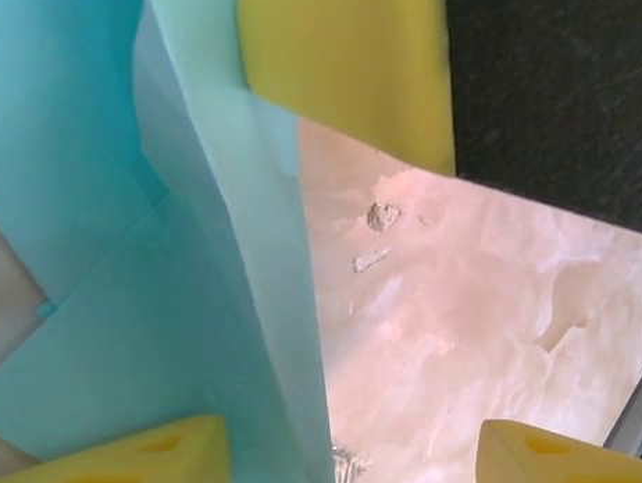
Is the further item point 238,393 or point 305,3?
point 238,393

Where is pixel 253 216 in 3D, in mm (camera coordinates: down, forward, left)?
(-4, 97, 12)

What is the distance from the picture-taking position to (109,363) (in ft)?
0.283

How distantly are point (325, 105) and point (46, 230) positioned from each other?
0.044 metres

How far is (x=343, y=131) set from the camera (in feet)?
0.207

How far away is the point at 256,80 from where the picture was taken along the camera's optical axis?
0.265 ft

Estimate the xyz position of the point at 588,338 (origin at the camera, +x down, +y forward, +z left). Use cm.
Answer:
(3.6, 19.7, -9.9)

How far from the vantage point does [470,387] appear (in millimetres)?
149

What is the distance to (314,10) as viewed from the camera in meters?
0.061

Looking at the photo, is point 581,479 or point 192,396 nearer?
point 581,479

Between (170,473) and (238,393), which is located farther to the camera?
(238,393)

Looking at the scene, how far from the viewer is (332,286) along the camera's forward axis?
0.114m

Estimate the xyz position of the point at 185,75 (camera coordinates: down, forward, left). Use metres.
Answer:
(-0.025, 0.084, 0.020)

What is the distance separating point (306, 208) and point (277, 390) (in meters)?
0.035

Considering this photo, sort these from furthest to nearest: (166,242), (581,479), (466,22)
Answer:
1. (166,242)
2. (581,479)
3. (466,22)

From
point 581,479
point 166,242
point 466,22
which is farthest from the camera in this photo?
point 166,242

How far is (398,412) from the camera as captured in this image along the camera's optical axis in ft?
0.428

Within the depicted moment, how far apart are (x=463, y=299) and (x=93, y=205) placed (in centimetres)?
9.6

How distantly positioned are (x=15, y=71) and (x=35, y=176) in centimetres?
1.4

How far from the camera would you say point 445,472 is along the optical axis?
0.476 ft

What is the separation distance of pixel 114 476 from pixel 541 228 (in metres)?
0.139

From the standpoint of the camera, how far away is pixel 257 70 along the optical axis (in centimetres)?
8.0
